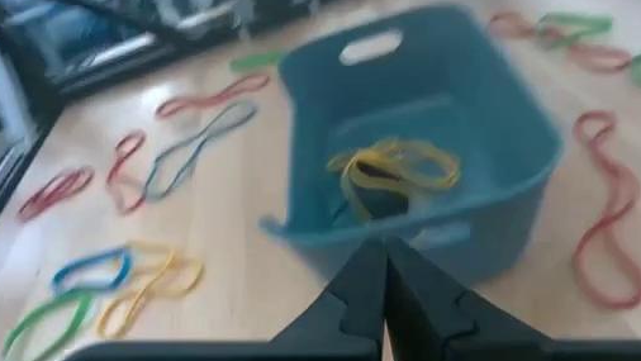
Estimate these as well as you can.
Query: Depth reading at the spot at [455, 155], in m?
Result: Approx. 0.290 meters.
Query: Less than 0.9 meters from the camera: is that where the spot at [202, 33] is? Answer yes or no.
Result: Yes.
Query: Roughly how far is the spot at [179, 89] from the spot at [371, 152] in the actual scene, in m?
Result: Approx. 0.363 meters.
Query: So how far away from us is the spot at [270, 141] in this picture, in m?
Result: Approx. 0.390 meters.
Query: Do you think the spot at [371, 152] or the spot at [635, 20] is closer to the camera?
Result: The spot at [371, 152].
